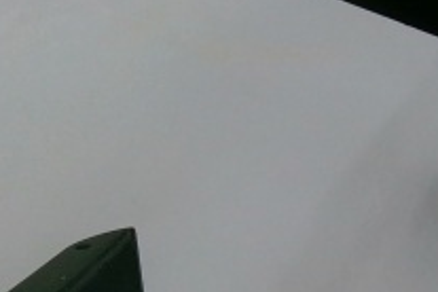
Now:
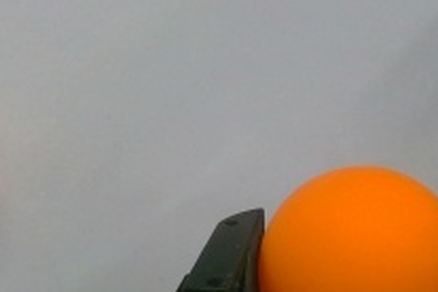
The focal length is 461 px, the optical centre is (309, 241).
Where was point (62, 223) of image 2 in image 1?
out of view
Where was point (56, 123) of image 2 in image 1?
out of view
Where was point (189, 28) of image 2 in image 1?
[135, 164]
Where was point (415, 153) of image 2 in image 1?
[367, 274]
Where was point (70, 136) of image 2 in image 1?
[5, 289]
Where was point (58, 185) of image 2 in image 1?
out of view
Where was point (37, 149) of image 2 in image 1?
out of view
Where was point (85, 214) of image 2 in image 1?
out of view
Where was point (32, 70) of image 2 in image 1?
out of view
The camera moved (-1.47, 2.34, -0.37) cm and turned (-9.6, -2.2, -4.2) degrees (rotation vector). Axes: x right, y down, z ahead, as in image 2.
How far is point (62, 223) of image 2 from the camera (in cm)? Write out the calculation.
Same point in image 1: out of view, so can't triangulate
Estimated depth ≈ 16.9 cm
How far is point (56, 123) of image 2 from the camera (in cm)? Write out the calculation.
Same point in image 1: out of view, so can't triangulate
Estimated depth ≈ 18.9 cm
